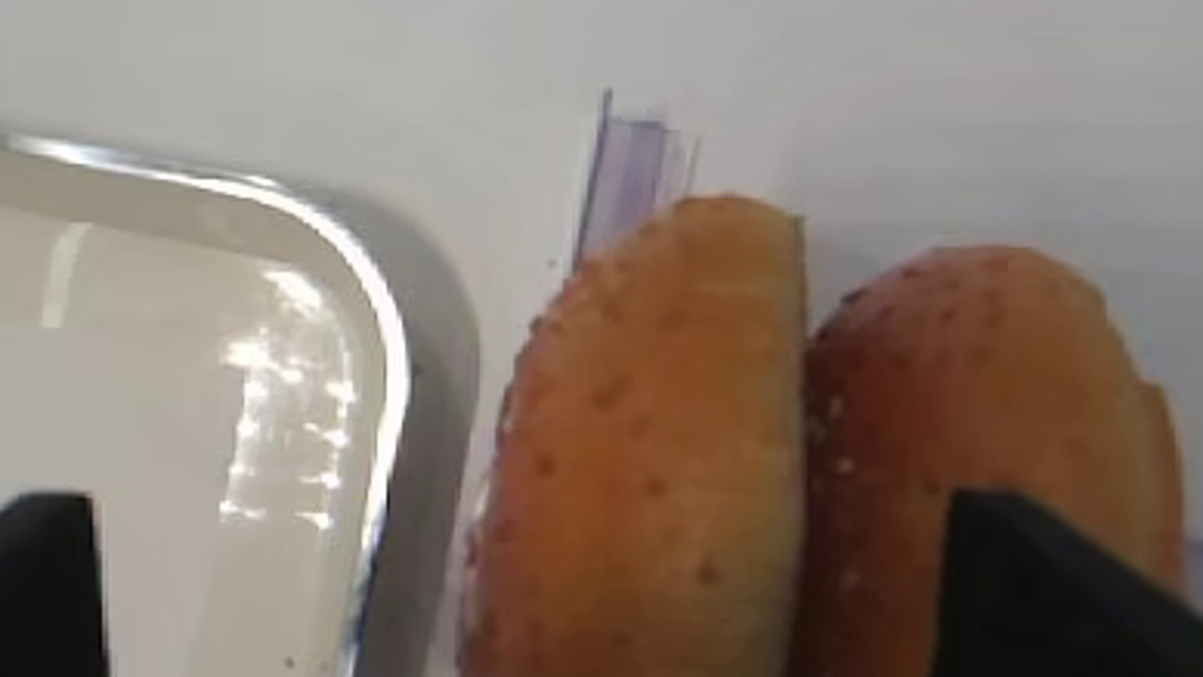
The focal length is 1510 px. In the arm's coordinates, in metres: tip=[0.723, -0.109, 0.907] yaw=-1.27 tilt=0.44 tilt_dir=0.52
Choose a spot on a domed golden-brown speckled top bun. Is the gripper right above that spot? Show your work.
Domed golden-brown speckled top bun: pixel (641, 530)
Where the gripper would land: (531, 566)
Gap right in the image ≈ 0.010 m
Gap up in the image ≈ 0.004 m
Image right, in the arm's axes = (cos(yaw), sin(yaw)) = (cos(-1.27), sin(-1.27)) = (0.296, -0.955)
Image up, in the arm's axes = (-sin(yaw), cos(yaw)) = (0.955, 0.296)
Move = gap right × image right + gap up × image up = 0.010 × (0.296, -0.955) + 0.004 × (0.955, 0.296) = (0.007, -0.008) m
Goal = tip + move = (0.723, -0.109) + (0.007, -0.008) = (0.730, -0.117) m
Length of the move = √(0.007² + (-0.008)²) = 0.011 m
Lined up (within 0.02 m)? 0.011 < 0.02, so yes
